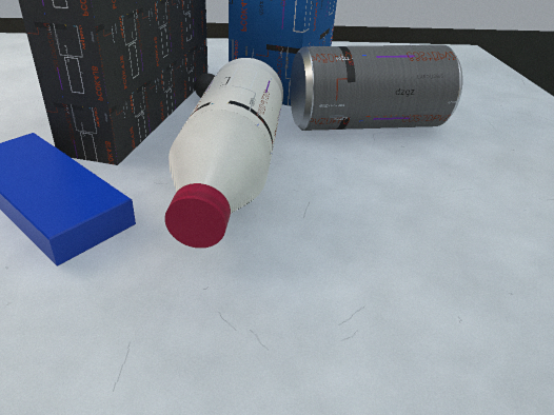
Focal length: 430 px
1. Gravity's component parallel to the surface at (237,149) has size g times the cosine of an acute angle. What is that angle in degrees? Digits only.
48
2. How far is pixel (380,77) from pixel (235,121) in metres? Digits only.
0.142
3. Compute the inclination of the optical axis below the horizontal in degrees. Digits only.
36
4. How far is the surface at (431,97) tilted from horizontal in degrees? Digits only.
83
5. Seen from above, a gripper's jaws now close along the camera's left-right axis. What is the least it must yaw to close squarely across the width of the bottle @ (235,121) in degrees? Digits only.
3
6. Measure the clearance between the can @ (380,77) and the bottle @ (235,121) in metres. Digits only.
0.012
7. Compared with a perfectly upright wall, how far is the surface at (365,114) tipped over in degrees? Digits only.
17
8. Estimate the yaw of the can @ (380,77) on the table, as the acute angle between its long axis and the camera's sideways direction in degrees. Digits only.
9
